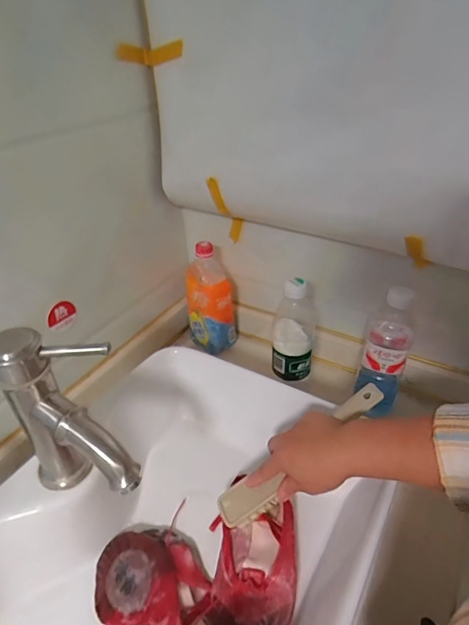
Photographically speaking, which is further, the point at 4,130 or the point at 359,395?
the point at 4,130

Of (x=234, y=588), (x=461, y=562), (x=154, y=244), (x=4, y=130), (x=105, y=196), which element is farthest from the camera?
(x=154, y=244)

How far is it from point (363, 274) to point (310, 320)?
13.3cm

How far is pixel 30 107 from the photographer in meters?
0.55

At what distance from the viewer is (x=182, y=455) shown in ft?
1.87

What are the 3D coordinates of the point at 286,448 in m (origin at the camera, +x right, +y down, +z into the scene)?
(0.055, 0.145, 0.427)

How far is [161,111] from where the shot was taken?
1.969 feet

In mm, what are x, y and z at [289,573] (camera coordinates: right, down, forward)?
(58, 277, 423)

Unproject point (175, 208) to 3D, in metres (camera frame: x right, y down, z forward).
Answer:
(-0.110, -0.194, 0.747)

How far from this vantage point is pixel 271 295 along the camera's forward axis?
754mm

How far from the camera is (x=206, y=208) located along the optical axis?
693 millimetres

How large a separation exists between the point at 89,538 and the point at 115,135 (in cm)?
55.5

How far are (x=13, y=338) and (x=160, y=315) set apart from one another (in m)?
0.43

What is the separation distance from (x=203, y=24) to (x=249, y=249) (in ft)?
1.12

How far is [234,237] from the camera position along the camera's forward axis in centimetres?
73.7

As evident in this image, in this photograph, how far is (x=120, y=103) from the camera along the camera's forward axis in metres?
0.58

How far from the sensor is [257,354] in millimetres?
775

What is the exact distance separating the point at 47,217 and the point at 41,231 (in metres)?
0.03

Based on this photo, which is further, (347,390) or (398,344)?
(347,390)

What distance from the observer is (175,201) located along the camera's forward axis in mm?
699

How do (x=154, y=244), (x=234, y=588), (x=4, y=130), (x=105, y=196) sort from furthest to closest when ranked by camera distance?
1. (x=154, y=244)
2. (x=105, y=196)
3. (x=4, y=130)
4. (x=234, y=588)

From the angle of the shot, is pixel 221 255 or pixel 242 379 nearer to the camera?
pixel 242 379

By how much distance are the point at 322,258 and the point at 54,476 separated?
49.0cm
